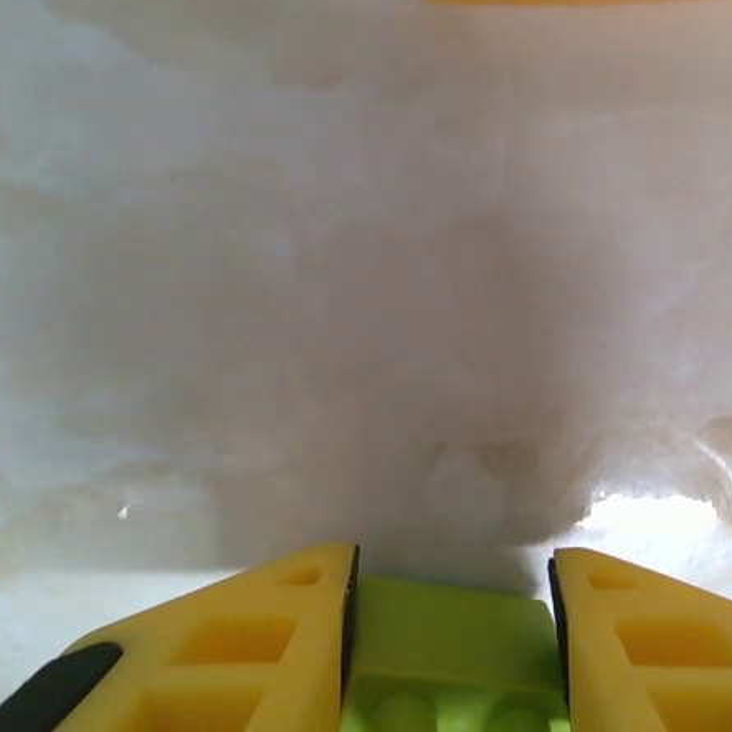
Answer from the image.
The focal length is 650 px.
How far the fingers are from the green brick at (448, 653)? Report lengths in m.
0.014 m.
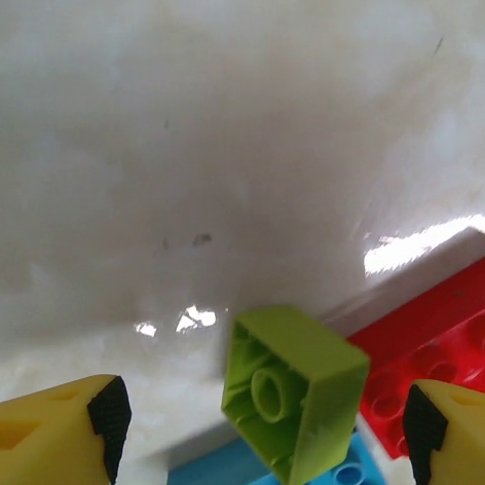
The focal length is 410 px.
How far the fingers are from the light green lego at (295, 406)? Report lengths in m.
0.008 m.
